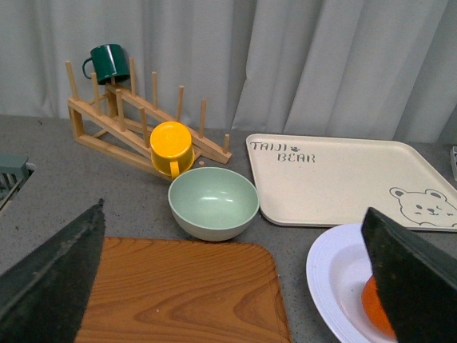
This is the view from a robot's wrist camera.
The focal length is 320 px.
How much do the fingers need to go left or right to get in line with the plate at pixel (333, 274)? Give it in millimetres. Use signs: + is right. 165
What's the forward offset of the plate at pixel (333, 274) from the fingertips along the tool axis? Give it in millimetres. 207
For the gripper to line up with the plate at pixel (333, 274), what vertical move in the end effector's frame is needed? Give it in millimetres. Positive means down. 275
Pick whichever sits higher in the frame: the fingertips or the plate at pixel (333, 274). the fingertips
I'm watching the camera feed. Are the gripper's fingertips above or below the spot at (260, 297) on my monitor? above
